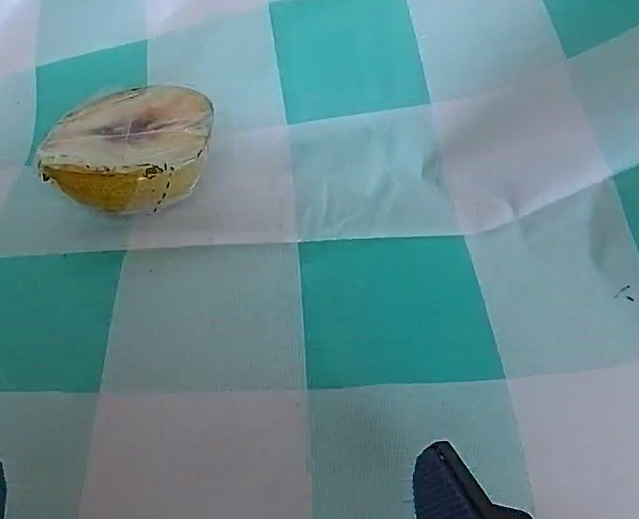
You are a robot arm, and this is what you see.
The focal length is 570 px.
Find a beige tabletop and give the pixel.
no beige tabletop in view

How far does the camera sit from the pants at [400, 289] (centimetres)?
pants not visible

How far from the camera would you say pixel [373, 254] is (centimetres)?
18.5 cm

